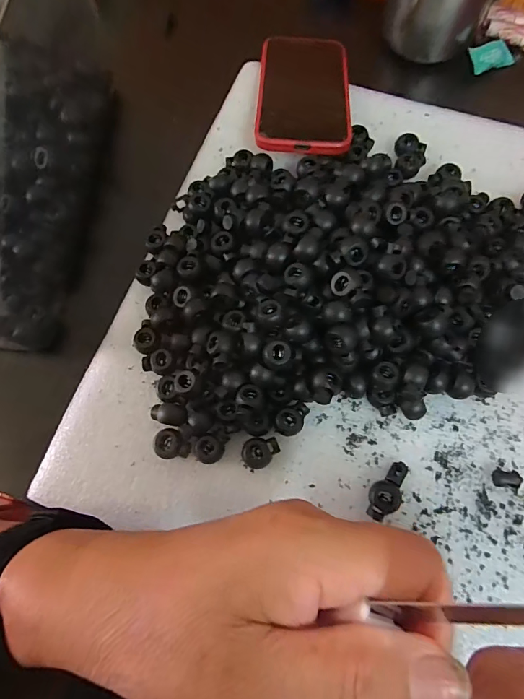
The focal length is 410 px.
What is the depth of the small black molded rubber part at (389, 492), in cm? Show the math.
Edge pixels: (393, 462), (382, 521)
Actual size across the view ≈ 3.4 cm
Size in the image = √((393 − 382)² + (521 − 462)²) = 60 px
Depth = focal length × actual size / size in the image = 410 × 3.4 / 60 = 23.2 cm
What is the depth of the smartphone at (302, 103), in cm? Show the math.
Edge pixels: (302, 38), (302, 154)
Actual size across the view ≈ 9.1 cm
Size in the image = 154 − 38 = 116 px
Depth = focal length × actual size / size in the image = 410 × 9.1 / 116 = 32.2 cm
